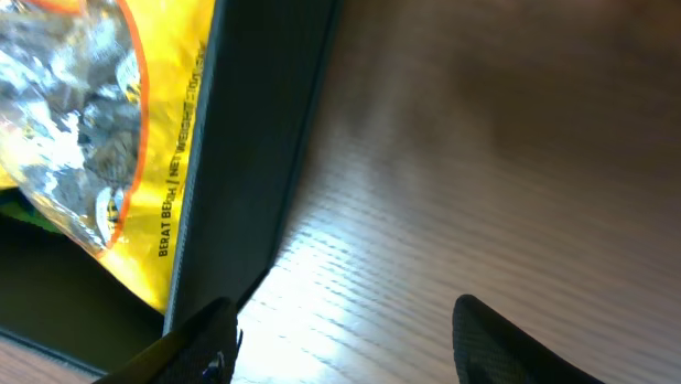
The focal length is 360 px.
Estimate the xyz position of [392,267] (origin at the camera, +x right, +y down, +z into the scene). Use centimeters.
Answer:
(2.3, 3.4, 16.0)

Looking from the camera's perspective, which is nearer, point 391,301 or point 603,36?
point 603,36

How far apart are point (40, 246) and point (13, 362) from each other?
132 millimetres

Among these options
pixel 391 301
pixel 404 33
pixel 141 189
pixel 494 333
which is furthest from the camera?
pixel 391 301

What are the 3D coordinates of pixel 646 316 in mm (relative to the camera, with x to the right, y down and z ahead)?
(127, 51, 147)

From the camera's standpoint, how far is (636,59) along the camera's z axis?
125 mm

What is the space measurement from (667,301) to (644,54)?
9.8cm

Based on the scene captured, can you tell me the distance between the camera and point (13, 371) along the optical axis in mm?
221

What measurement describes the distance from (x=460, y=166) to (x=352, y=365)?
11.1 centimetres

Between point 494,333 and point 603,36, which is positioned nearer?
point 494,333

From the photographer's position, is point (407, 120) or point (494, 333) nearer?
point (494, 333)

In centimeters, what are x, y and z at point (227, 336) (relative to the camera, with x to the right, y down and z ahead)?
(-2.9, 3.6, 9.0)

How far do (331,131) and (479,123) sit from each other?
59 millimetres

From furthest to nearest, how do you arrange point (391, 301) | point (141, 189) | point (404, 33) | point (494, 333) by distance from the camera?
point (391, 301)
point (404, 33)
point (141, 189)
point (494, 333)

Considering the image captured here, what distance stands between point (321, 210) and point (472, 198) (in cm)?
6.4

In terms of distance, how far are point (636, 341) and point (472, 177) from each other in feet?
0.329

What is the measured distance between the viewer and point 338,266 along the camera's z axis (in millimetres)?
165

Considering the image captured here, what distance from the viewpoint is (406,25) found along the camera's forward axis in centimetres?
13.5

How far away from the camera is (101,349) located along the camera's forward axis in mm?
116

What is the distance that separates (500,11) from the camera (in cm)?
12.8

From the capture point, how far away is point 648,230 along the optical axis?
0.453ft

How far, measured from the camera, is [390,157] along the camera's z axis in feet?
0.486

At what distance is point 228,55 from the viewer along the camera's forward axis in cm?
8.1
